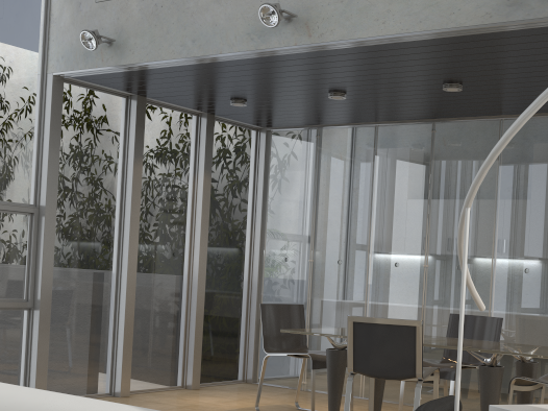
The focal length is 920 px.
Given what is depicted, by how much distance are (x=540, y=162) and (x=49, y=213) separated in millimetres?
4169

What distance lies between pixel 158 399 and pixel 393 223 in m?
2.73

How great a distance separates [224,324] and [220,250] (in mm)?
767

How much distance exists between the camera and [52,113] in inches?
305

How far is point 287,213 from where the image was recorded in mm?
9647

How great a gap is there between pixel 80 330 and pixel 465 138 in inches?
151

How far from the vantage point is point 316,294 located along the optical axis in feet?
30.5

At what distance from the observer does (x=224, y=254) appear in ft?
31.3

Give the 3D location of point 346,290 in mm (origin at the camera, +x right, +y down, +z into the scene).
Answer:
(717, 841, 9105)

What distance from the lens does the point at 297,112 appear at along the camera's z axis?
8.74 m

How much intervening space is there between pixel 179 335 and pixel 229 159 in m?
1.89

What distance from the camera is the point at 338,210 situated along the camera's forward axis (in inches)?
364

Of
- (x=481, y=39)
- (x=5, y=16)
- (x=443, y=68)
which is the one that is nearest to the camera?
(x=481, y=39)

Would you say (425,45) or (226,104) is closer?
(425,45)

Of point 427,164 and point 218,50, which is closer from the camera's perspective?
point 218,50

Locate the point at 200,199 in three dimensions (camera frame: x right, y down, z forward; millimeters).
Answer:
(-709, -50, 9136)

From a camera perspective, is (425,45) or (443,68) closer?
(425,45)

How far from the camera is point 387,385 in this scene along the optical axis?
8.70m

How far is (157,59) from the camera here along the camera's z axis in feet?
23.0

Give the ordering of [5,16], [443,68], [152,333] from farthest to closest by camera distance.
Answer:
[152,333]
[5,16]
[443,68]

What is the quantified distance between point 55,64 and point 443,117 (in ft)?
11.1

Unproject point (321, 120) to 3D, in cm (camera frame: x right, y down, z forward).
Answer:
(47, -83, 912)

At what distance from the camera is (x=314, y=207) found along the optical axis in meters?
9.40
